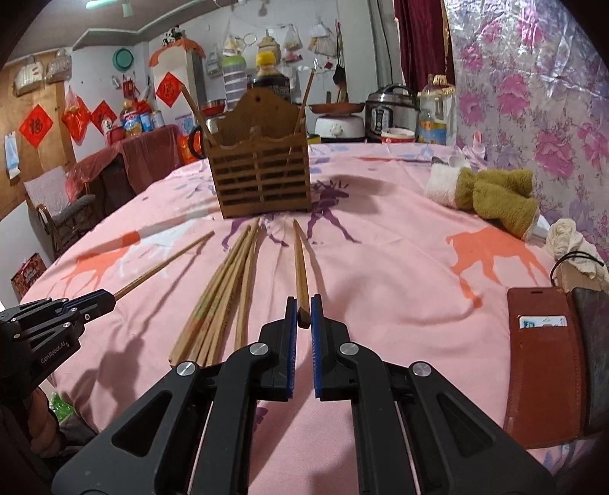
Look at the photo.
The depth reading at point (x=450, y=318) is 15.7 cm.
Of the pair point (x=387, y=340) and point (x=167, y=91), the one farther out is point (x=167, y=91).
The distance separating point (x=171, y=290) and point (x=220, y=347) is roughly 10.4 cm.
